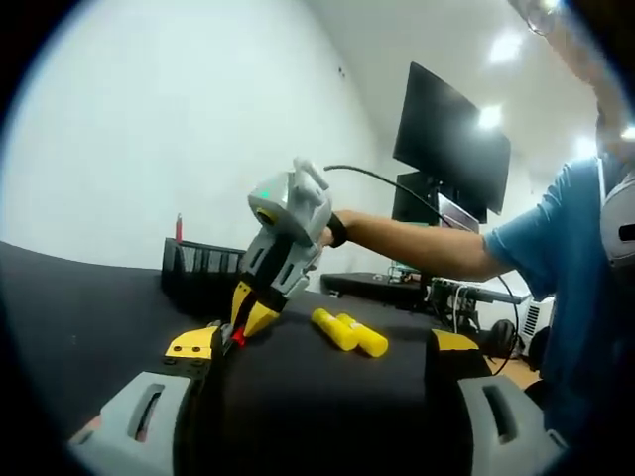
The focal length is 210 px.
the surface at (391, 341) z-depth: 29.5 cm.
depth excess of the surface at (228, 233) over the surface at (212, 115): 14.7 cm.
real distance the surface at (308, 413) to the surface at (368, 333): 15.8 cm.
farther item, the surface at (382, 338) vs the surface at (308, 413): The surface at (382, 338).
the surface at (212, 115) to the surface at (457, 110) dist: 82.2 cm.
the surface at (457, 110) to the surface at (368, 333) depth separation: 25.6 cm.
